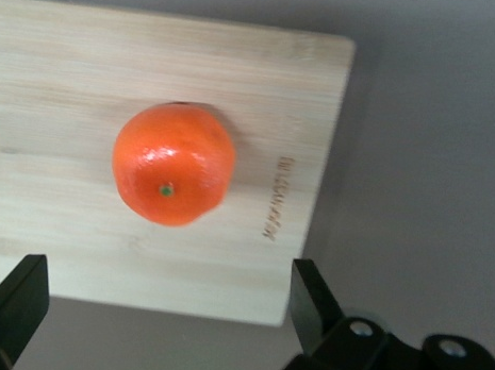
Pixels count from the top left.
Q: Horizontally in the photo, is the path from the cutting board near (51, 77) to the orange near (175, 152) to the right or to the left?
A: right
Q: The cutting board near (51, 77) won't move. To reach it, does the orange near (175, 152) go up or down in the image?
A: up
